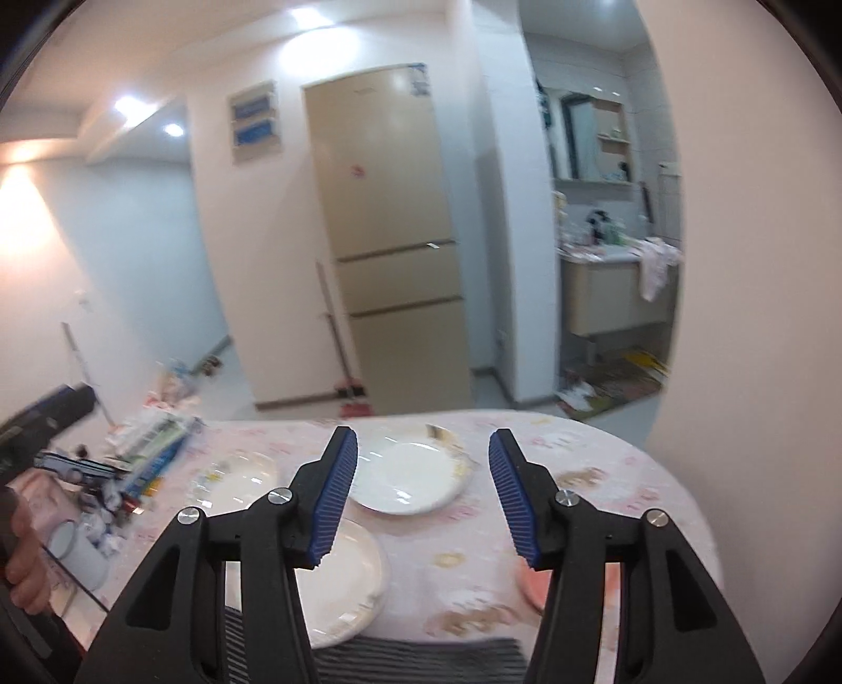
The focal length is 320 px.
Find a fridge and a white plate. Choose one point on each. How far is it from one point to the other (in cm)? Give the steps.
Fridge: at (372, 122), depth ~ 105.2 cm
White plate: at (410, 471), depth ~ 50.9 cm
Gap across the image ~ 113.1 cm
Depth gap = 105.2 - 50.9 = 54.3 cm
Distance = sqrt(gap across the image**2 + depth gap**2) = sqrt(113.1**2 + 54.3**2) = 125.5 cm
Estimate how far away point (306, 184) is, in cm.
156.7
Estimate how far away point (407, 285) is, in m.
1.349
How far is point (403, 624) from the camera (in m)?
0.269
